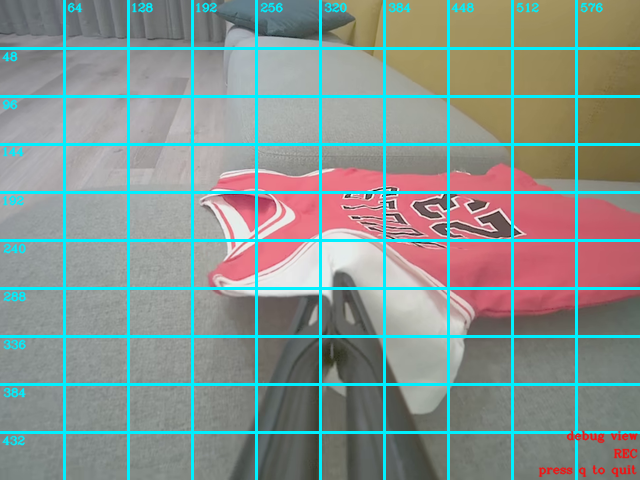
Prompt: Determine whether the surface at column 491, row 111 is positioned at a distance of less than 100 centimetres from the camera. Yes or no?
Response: Yes

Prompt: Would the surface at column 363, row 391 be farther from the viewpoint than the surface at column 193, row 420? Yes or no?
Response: No

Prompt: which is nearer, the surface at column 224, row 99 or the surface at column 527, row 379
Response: The surface at column 527, row 379

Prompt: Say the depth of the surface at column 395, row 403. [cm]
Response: ~6.1 centimetres

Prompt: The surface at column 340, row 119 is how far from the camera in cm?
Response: ~61.3 centimetres

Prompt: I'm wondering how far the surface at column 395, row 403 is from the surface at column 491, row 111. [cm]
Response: ~86.4 centimetres

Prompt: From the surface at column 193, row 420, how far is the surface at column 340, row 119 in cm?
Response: ~55.9 centimetres

